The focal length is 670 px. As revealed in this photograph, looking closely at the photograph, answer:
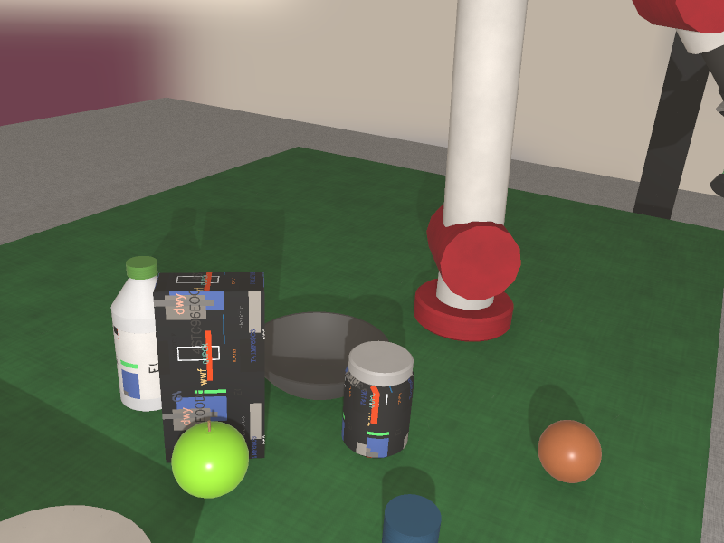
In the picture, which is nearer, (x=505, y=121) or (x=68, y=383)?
(x=68, y=383)

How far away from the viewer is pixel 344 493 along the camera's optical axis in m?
0.61

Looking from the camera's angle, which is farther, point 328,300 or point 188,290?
point 328,300

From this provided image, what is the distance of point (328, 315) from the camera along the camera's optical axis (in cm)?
82.9

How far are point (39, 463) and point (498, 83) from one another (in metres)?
0.62

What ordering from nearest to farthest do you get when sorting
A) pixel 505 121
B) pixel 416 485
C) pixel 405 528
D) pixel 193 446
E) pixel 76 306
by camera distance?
pixel 405 528 < pixel 193 446 < pixel 416 485 < pixel 505 121 < pixel 76 306

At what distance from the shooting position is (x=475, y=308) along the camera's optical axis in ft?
2.92

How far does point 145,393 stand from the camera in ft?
2.28

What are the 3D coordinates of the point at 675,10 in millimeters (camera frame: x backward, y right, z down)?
(-744, 351, -292)

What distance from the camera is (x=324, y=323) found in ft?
2.72

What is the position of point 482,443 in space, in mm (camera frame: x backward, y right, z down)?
(-689, 125, 178)

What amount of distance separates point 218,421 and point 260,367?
6.9 centimetres

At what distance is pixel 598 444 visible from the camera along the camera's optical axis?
62.5 cm

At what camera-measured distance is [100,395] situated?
0.73 m

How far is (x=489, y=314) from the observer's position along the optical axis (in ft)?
2.89

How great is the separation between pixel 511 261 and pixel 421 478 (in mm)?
325

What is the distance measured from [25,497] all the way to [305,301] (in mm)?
458
